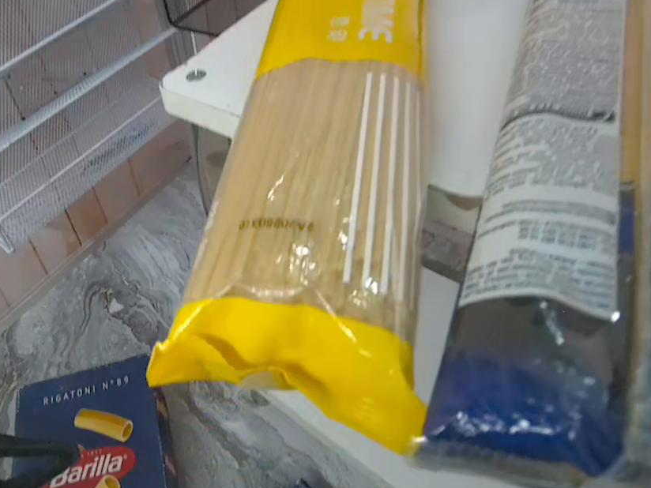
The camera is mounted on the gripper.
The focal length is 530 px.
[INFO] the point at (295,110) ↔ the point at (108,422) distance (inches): 14.3
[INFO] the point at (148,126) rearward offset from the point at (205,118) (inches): 13.9
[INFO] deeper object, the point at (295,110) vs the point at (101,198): point at (101,198)
